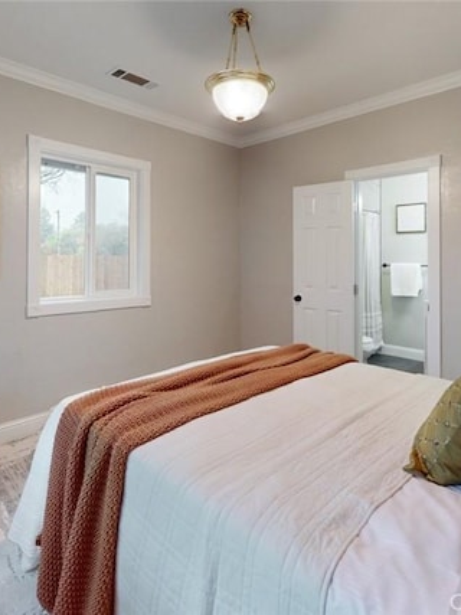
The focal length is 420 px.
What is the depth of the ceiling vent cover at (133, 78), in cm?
319.9
